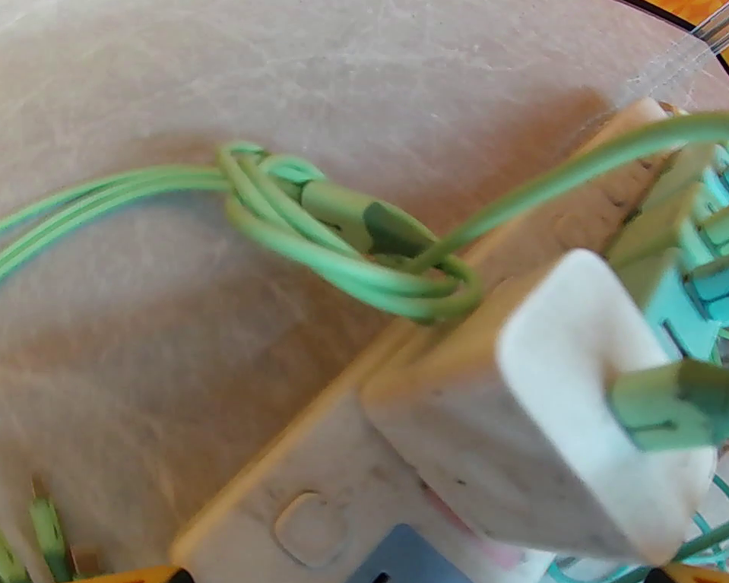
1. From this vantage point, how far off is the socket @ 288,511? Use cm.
Roughly 9.6 cm from the viewpoint.
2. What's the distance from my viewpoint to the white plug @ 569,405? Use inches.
Approximately 3.0 in.
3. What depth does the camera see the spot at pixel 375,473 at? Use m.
Roughly 0.104 m.
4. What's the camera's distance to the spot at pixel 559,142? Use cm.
The spot at pixel 559,142 sits about 23.0 cm away.
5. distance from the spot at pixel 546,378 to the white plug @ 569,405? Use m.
Around 0.006 m, point to point.
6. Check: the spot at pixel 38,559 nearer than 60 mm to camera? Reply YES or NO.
NO
